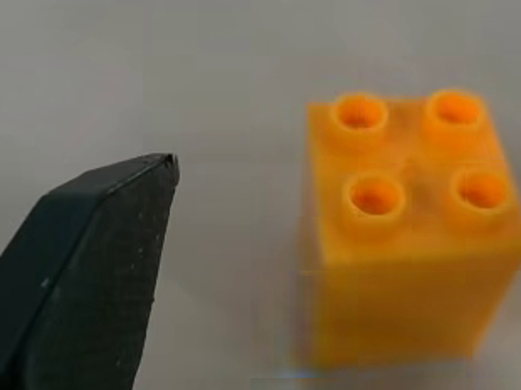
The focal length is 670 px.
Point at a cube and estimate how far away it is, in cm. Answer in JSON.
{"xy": [412, 227], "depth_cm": 10.7}
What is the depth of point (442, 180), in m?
0.11
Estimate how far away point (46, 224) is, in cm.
6.9
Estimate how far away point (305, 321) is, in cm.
12.9
